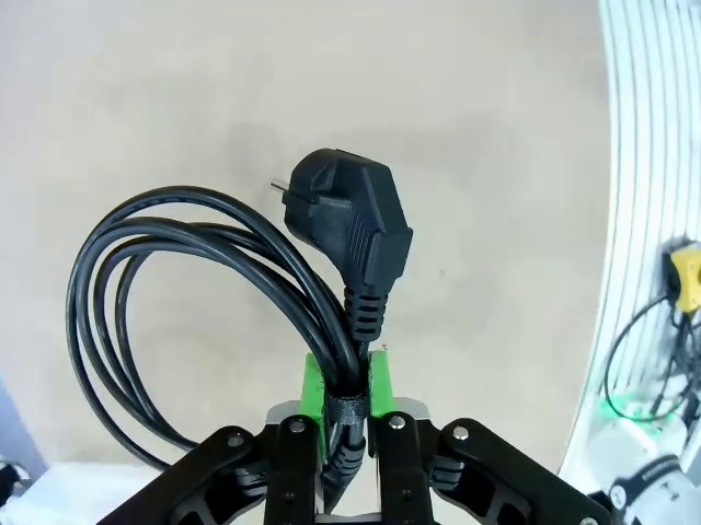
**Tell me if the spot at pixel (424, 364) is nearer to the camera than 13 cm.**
No

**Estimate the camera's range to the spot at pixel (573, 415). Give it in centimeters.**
32.3 cm

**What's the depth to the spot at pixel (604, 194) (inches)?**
10.1 in

